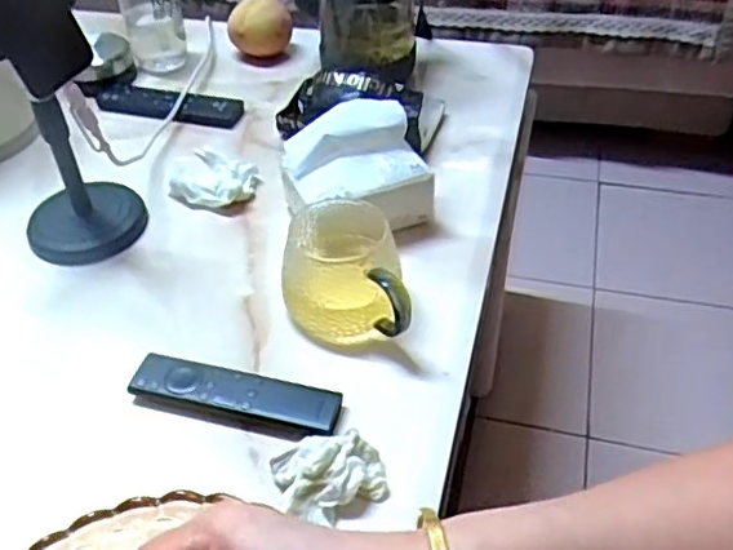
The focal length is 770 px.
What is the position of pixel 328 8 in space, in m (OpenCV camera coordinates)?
(-0.043, -0.298, 0.854)

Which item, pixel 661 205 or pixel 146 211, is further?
pixel 661 205

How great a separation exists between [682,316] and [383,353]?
0.833 m

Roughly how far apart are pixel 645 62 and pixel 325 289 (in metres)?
1.030

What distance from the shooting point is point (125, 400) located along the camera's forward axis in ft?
1.875

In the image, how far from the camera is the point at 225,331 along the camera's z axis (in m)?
0.623

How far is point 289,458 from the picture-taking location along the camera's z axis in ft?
1.719

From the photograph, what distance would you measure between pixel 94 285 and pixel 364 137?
0.268m

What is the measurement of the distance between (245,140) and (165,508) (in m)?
0.494

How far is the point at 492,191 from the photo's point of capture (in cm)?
76.8

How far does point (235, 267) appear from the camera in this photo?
2.241ft

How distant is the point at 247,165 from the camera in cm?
75.5

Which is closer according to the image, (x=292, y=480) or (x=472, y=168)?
(x=292, y=480)

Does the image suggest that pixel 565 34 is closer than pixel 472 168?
No

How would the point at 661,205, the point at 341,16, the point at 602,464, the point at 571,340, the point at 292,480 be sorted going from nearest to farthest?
the point at 292,480 < the point at 341,16 < the point at 602,464 < the point at 571,340 < the point at 661,205

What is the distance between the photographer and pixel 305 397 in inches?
21.95

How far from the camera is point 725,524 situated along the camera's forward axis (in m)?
0.333

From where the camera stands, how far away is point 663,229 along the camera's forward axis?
1517mm

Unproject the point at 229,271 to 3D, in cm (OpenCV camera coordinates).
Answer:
(-12.3, -0.3, 68.1)

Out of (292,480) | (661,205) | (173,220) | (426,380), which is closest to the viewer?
(292,480)

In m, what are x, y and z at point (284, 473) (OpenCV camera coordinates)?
(-0.056, 0.134, 0.516)

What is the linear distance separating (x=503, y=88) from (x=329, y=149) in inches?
12.25

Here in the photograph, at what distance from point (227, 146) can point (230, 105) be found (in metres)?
0.063
